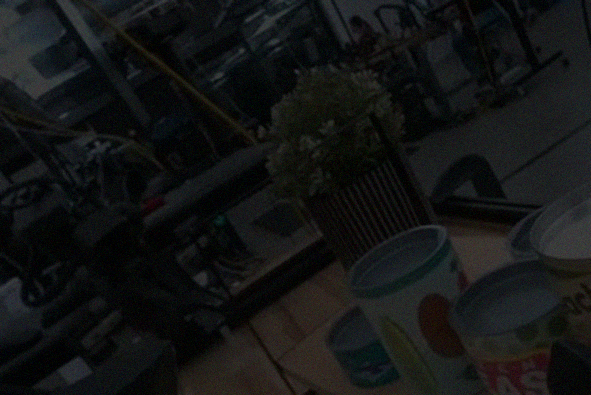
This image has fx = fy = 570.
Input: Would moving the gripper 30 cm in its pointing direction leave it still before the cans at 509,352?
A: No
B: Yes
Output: A
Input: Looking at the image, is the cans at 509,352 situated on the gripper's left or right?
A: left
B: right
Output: B
